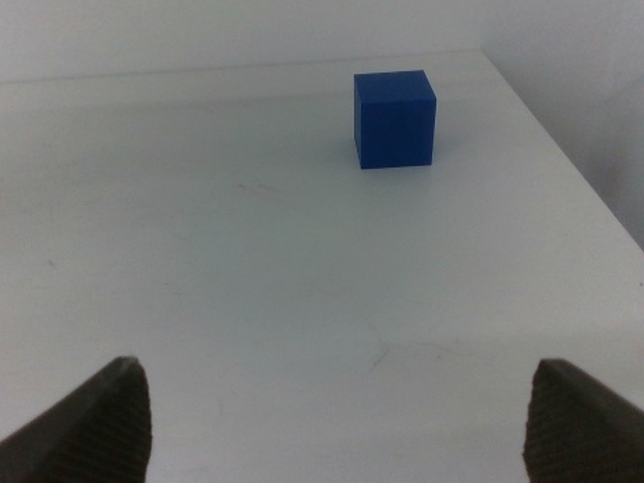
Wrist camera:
The lateral offset of the blue cube at pixel (395, 99) from the gripper fingertips is 53 millimetres to the right.
The gripper-frame vertical offset from the gripper line to the blue cube at pixel (395, 99) comes out to 11 millimetres up.
Measured along the approach axis, the fingertips are short of the blue cube at pixel (395, 99) by 327 millimetres.
